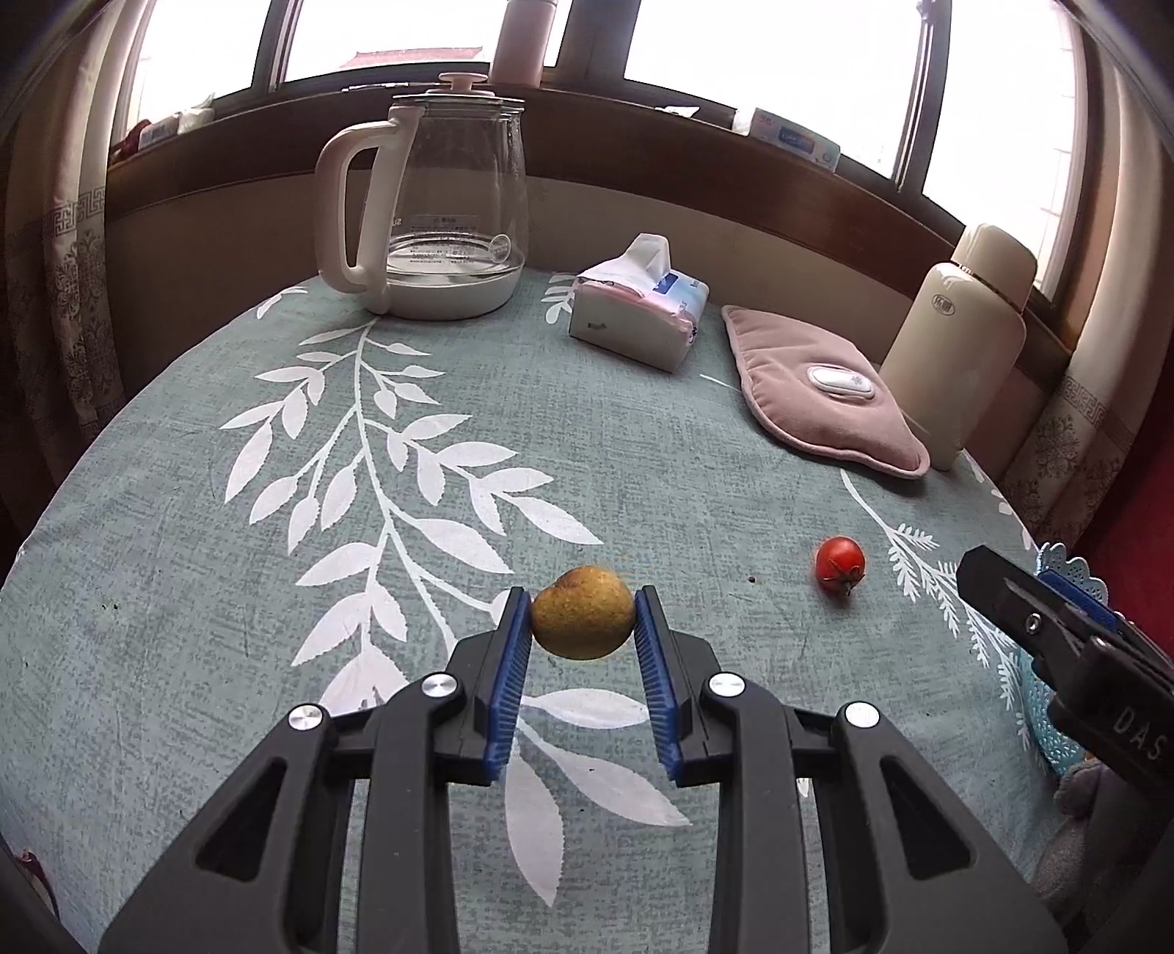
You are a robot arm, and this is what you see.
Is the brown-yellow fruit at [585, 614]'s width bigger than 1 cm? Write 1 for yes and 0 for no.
1
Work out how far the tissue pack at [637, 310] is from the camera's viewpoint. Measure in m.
0.317 m
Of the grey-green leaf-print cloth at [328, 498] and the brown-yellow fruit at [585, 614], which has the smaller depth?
The brown-yellow fruit
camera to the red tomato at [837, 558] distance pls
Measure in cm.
19.6 cm
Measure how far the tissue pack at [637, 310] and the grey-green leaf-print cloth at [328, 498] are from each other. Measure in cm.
24.7 cm
